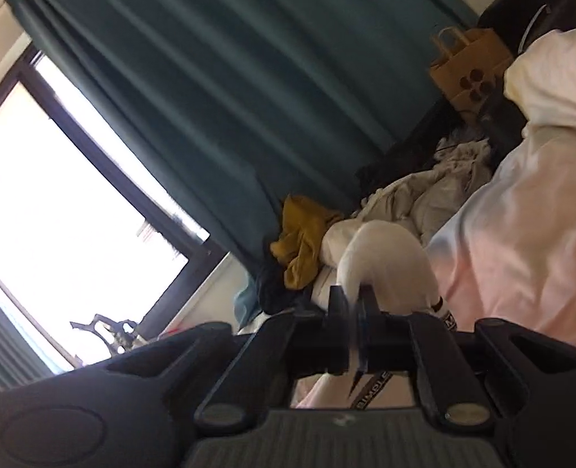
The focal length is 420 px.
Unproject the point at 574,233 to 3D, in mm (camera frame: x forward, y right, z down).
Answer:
(318, 258, 5)

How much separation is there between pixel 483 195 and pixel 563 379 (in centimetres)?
48.0

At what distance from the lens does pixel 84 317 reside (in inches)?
52.60

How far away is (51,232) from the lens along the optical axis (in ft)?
5.783

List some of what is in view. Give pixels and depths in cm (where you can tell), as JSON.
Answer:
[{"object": "cream garment", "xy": [385, 262]}, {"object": "curtain", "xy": [239, 31], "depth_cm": 151.2}]

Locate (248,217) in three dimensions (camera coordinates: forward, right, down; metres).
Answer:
(1.484, -0.140, -0.057)

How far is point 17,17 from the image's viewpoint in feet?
4.787

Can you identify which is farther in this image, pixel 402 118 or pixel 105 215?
pixel 105 215

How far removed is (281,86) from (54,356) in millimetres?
1527

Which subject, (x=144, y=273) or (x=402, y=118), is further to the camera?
(x=144, y=273)

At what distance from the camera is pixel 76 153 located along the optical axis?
1751 millimetres

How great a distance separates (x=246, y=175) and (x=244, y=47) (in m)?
0.510

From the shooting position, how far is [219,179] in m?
1.493

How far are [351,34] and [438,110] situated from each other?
46.5 cm

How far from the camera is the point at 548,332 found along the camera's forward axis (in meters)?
0.282

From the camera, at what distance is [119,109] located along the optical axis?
146.3 cm

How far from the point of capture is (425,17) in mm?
1528

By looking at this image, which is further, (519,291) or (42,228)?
(42,228)
